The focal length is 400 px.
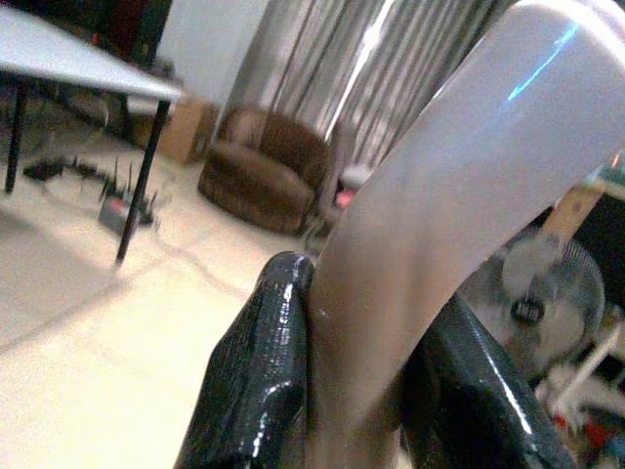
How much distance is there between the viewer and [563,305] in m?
1.04

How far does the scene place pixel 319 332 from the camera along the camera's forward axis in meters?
0.07

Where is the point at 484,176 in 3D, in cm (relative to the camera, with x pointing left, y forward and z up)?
(-2.5, 5.8, 0.8)

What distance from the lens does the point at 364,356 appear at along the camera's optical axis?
64mm

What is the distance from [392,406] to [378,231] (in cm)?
3.0

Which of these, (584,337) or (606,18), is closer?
(606,18)

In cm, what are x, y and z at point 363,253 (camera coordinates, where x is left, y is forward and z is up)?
(-0.8, 6.3, -0.4)

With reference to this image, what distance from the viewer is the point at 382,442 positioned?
7.1 cm

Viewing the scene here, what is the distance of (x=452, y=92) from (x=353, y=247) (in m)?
0.03

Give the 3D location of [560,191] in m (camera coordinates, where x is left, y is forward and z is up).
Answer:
(-0.039, 0.063, 0.006)

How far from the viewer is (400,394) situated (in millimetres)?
67

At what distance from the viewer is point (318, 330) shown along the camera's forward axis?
0.226 ft

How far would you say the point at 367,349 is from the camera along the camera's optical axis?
64 millimetres

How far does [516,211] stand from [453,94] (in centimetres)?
2.0

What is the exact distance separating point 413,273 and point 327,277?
0.047 ft

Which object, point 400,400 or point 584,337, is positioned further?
point 584,337

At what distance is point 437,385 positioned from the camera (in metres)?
0.06

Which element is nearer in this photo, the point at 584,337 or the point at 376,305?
the point at 376,305

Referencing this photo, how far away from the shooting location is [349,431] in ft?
0.23

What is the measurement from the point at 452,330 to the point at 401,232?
0.02 metres
